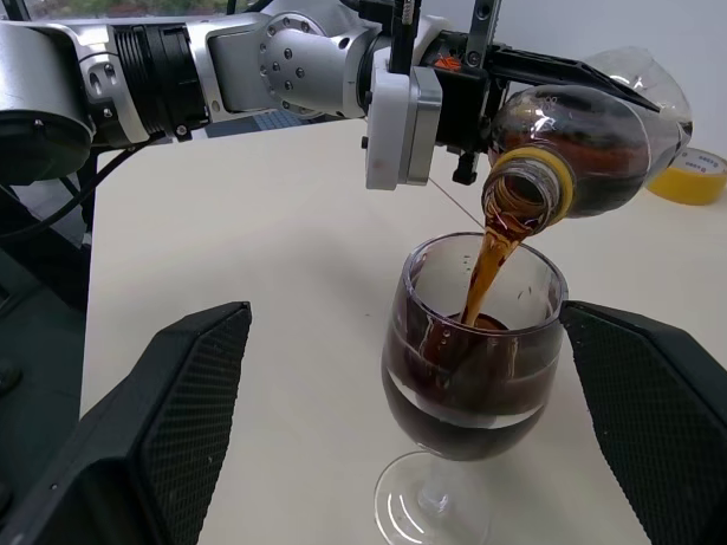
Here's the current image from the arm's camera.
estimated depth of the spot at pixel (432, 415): 17.4 centimeters.
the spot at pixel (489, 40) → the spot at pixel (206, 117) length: 15.6 centimeters.
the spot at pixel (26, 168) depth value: 22.3 centimeters.
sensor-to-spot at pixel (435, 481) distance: 26.0 centimeters.
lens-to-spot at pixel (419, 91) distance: 17.9 centimeters.
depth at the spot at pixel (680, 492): 6.7 centimeters.
